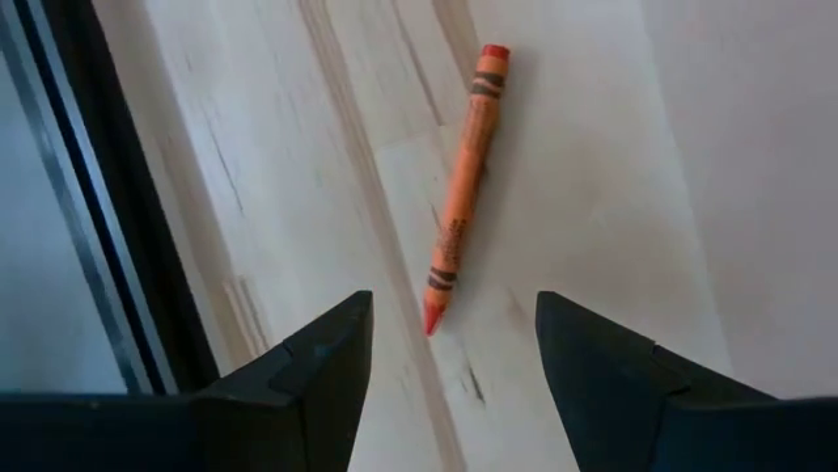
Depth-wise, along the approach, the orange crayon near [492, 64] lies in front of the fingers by 2.7cm.
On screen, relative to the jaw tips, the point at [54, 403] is lower.
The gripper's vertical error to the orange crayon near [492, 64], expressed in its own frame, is 6.1cm up.
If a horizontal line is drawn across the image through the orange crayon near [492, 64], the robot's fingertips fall below it.
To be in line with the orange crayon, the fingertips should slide 0.9cm to the right.
